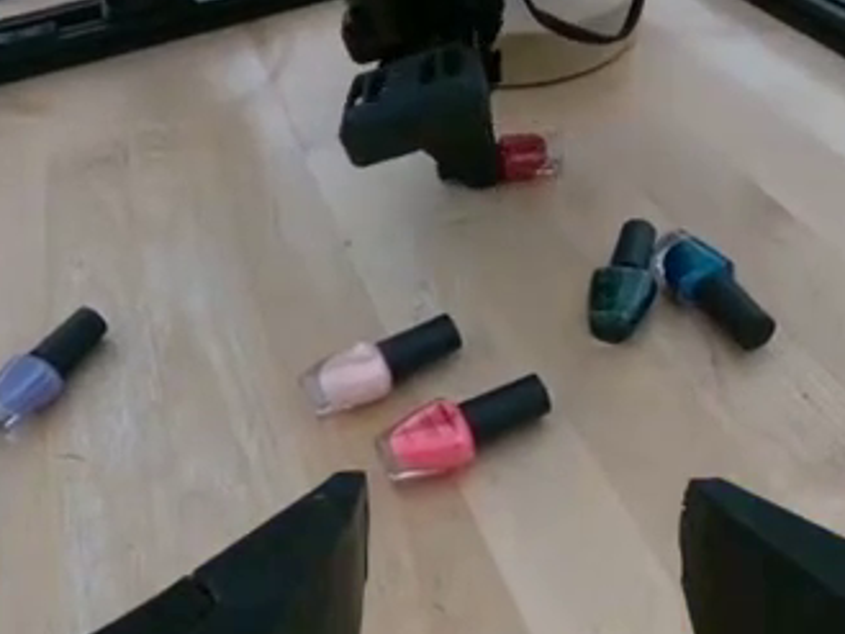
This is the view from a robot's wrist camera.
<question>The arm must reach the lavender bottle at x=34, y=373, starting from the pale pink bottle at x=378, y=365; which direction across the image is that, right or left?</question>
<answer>left</answer>
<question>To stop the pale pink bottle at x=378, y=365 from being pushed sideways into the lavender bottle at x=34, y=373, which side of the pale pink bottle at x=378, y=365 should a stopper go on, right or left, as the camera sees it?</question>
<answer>left</answer>
